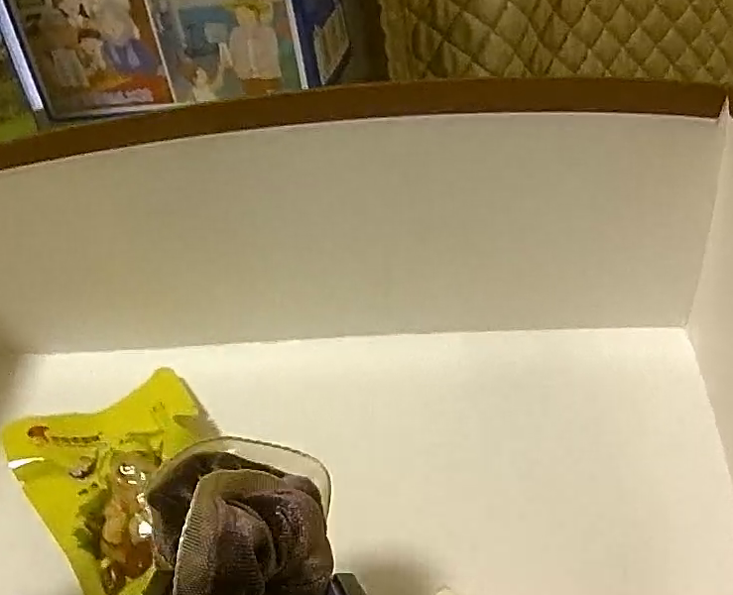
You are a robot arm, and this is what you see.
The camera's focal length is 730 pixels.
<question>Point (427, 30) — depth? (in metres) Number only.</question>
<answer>0.578</answer>
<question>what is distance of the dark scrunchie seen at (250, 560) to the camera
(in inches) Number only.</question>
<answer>4.7</answer>
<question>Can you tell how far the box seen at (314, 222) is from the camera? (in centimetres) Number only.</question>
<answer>28.2</answer>
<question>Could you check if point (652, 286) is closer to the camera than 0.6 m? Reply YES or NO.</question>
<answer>YES</answer>
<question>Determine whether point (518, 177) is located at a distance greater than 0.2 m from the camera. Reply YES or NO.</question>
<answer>YES</answer>
